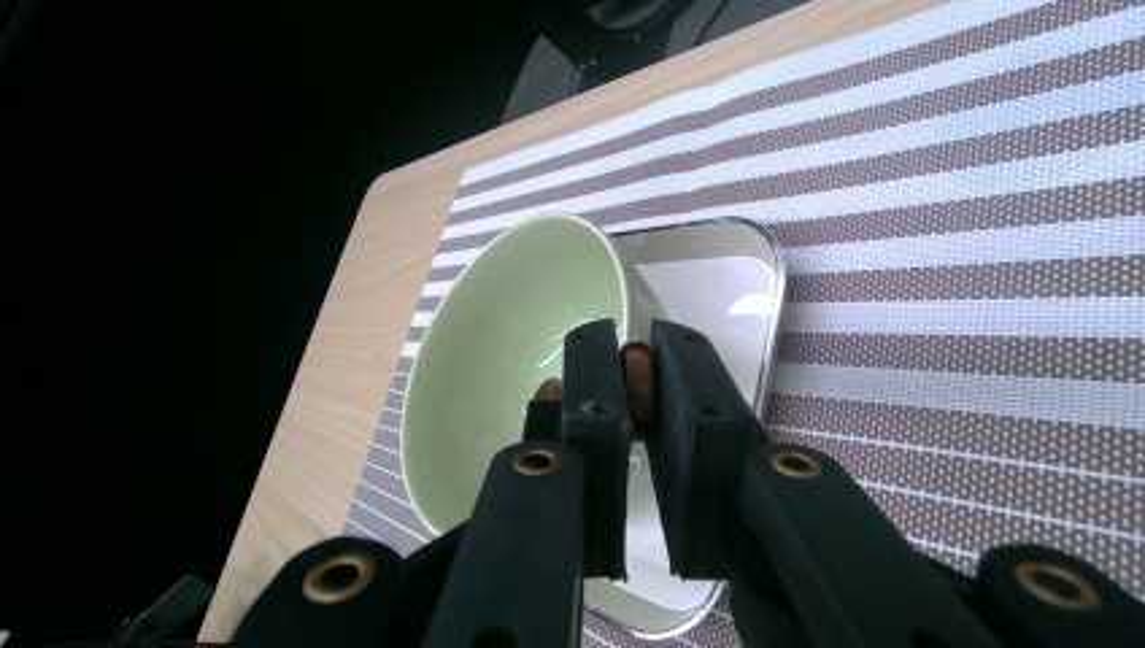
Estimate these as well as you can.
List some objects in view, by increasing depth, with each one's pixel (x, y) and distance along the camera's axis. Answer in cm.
1. striped placemat: [954, 195], 18.6 cm
2. white rectangular tray: [725, 279], 23.5 cm
3. light green bowl: [495, 338], 26.3 cm

